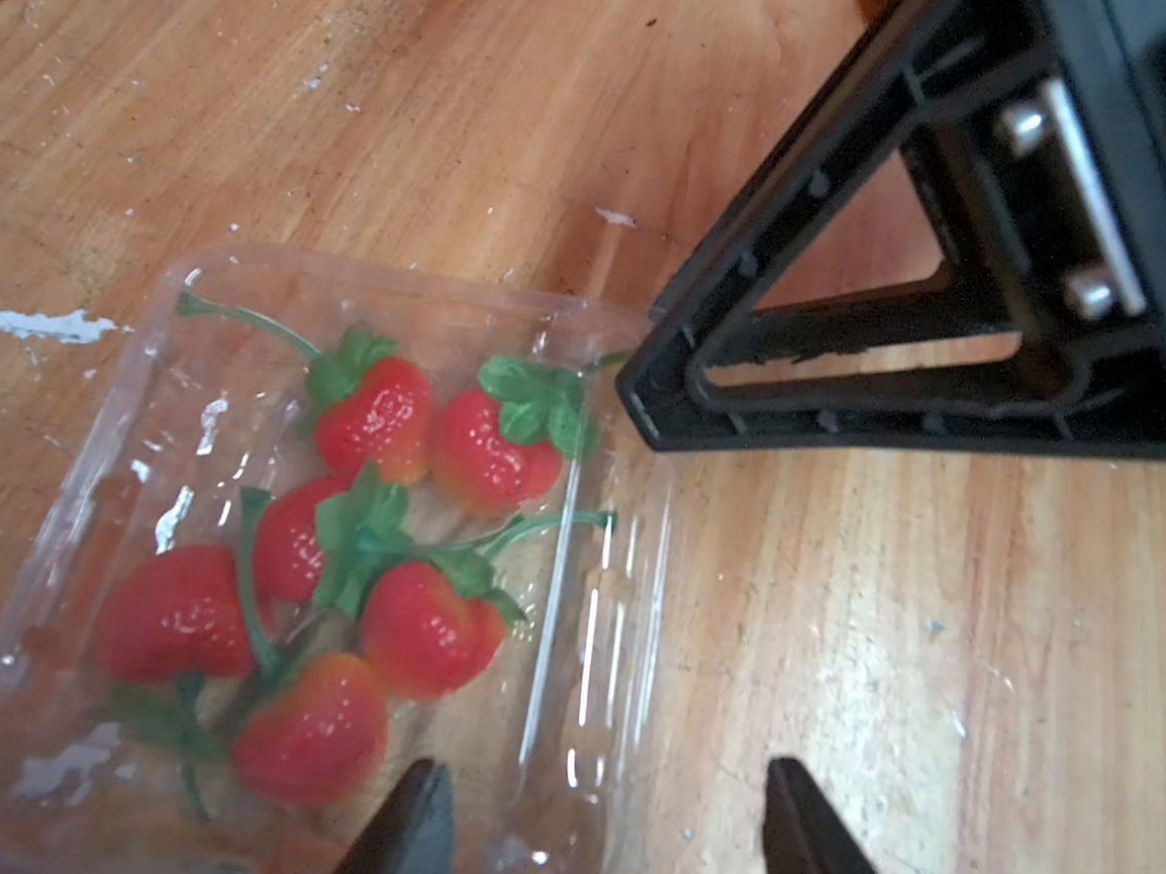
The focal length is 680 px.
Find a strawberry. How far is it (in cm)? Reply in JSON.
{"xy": [309, 749], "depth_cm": 12.8}
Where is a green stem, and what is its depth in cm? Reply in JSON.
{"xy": [195, 307], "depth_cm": 16.2}
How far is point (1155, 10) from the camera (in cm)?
8.2
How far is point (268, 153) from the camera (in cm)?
18.3
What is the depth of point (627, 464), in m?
0.161
